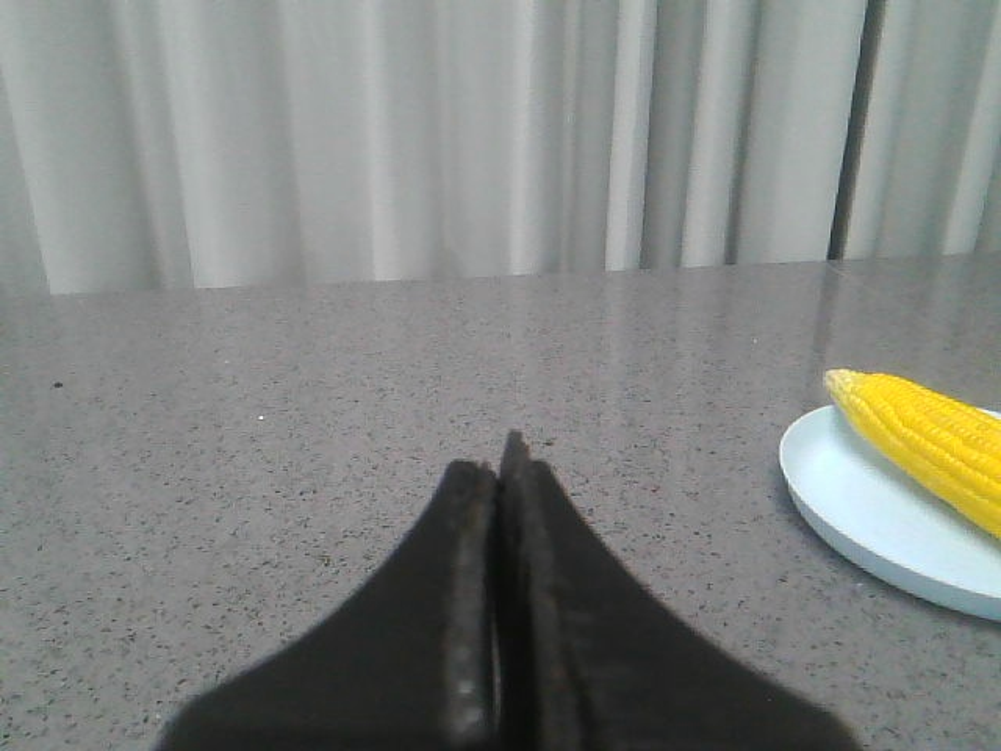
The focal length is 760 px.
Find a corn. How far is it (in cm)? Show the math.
Pixel: (940, 438)
Edge pixels: (903, 469), (953, 399)
Size in the image = √((953 - 903)² + (469 - 399)²) = 86 px
Actual size ≈ 4.5 cm
Depth = focal length × actual size / size in the image = 760 × 4.5 / 86 = 39.8 cm
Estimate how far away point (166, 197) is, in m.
0.732
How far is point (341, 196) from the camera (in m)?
0.747
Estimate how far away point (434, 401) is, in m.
0.523
